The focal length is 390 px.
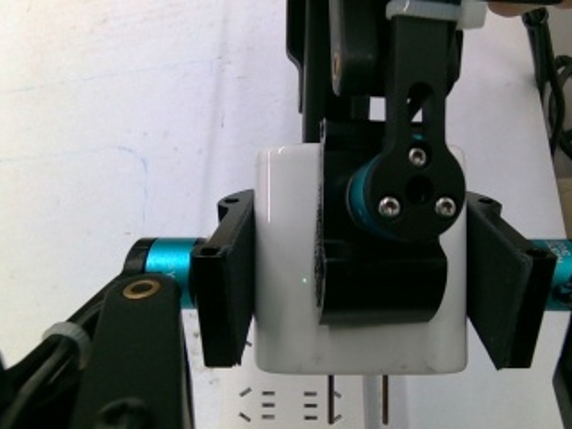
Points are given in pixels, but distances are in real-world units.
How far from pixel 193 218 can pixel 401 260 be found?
24.6cm

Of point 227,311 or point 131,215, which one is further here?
point 131,215

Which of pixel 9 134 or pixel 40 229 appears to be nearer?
pixel 40 229

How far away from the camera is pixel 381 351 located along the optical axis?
0.261ft

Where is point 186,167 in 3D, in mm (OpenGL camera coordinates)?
(-78, 38, -316)

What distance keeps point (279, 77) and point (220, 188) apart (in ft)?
0.334

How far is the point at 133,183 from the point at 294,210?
276 mm

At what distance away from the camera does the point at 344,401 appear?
0.217 meters

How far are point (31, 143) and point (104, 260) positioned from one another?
0.139 meters

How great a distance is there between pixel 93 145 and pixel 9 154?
0.277 ft

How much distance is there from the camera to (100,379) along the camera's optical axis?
0.051 metres

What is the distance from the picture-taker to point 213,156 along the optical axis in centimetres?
31.2

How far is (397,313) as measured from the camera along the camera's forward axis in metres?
0.076

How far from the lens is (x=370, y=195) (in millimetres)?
68

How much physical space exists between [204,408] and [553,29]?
110.7 centimetres

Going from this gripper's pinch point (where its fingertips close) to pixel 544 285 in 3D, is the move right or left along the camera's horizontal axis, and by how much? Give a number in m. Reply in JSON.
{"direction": "right", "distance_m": 0.025}

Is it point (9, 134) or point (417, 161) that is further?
point (9, 134)

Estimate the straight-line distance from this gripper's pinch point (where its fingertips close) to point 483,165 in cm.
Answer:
19.1

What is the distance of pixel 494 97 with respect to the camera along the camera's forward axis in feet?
0.875

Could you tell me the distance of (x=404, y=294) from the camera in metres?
0.075

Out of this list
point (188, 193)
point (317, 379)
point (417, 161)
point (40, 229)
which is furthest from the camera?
point (40, 229)

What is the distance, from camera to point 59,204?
338mm

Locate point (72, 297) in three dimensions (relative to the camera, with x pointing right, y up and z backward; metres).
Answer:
(-0.163, -0.064, -0.312)

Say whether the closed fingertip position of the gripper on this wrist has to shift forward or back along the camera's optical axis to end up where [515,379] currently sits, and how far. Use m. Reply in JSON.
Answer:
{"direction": "forward", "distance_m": 0.111}

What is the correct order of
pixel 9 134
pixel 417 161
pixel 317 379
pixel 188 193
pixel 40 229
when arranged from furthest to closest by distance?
pixel 9 134, pixel 40 229, pixel 188 193, pixel 317 379, pixel 417 161

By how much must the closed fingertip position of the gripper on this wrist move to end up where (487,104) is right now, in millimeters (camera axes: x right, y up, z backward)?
(125, 81, -157)

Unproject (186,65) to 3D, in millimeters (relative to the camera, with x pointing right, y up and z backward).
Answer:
(-85, 129, -342)
